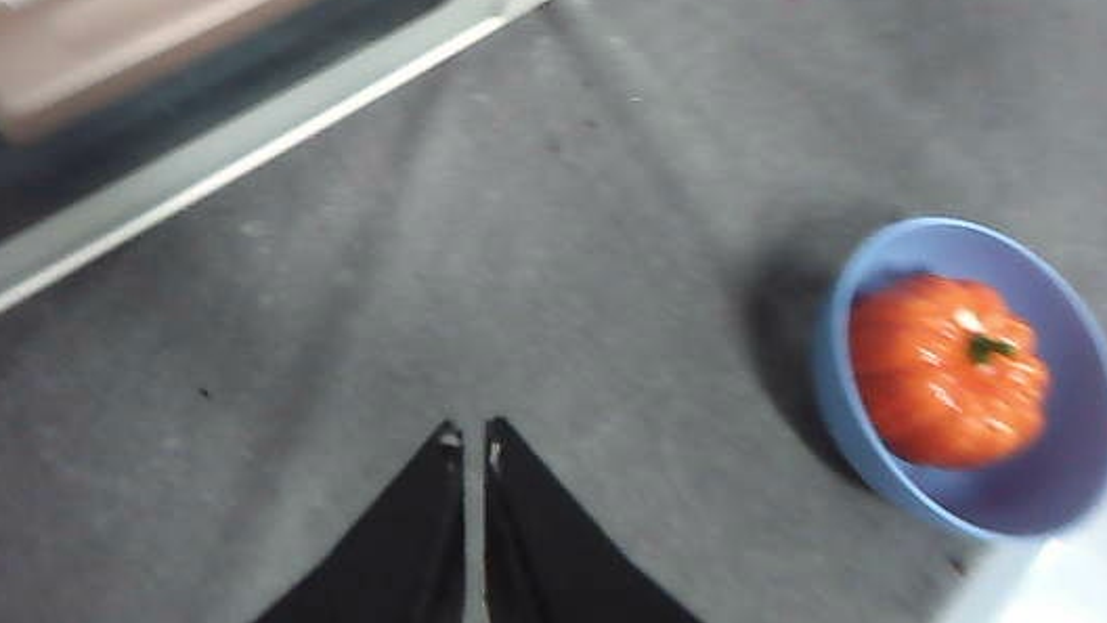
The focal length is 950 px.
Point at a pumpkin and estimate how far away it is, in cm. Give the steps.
Position in the image: (946, 370)
Edges: (915, 276), (984, 463)
Apparent span = √((984 - 915)² + (463 - 276)²) = 199 px
Actual span ≈ 8.1 cm
Depth = focal length × actual span / apparent span = 950 × 8.1 / 199 = 38.7 cm
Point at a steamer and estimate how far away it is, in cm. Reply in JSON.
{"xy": [168, 32], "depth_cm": 20.5}
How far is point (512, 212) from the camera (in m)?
0.43
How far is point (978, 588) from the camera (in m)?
0.42
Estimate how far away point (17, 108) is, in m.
0.19
